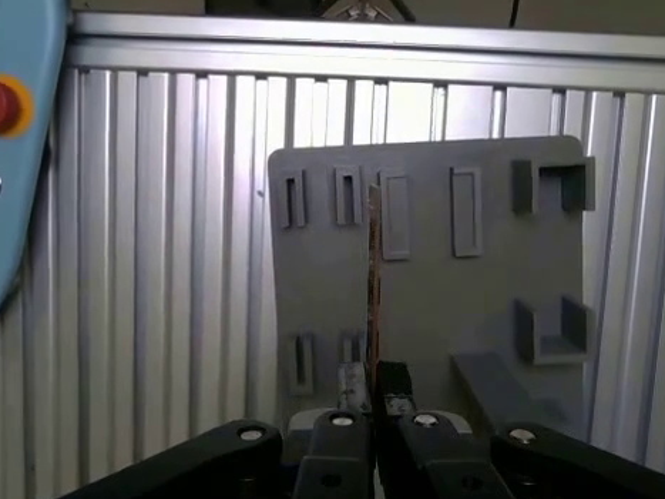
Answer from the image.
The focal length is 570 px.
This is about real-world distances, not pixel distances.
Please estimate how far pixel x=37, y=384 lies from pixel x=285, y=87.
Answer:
Roughly 27.1 cm
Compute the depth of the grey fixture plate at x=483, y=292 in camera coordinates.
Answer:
Roughly 37.9 cm
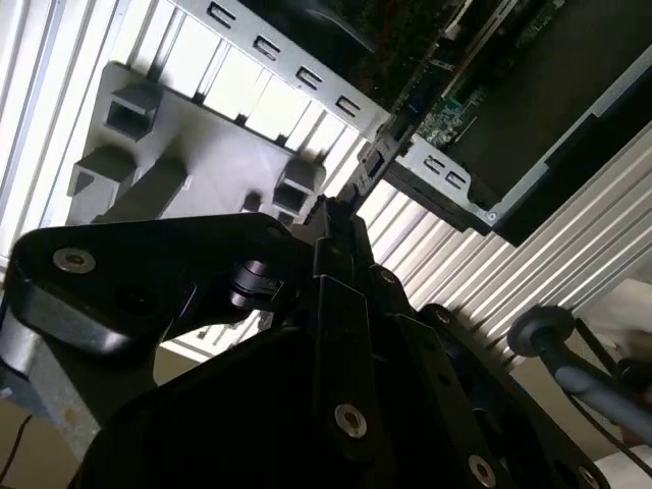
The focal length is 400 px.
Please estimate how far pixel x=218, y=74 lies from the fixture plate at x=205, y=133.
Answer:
Roughly 5.2 cm
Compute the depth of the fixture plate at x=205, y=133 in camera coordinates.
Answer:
Roughly 35.8 cm
